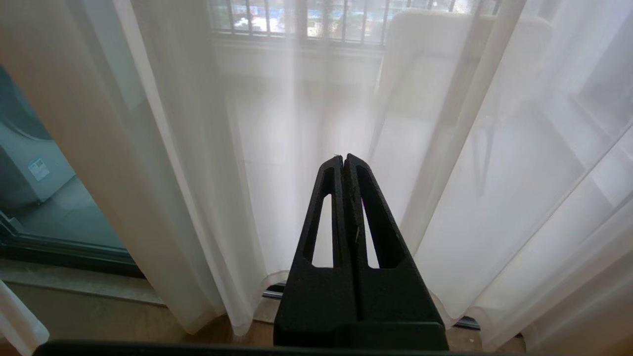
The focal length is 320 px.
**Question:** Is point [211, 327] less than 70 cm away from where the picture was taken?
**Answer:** no

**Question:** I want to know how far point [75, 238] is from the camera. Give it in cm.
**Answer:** Approximately 124.4 cm.

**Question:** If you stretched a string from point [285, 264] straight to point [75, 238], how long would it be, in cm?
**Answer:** Somewhere around 90.0 cm.

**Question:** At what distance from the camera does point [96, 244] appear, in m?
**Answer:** It's roughly 1.235 m from the lens.

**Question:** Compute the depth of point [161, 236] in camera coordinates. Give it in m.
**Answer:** 0.684 m or so.

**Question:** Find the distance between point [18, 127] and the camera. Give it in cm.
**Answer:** It's 121.4 cm away.

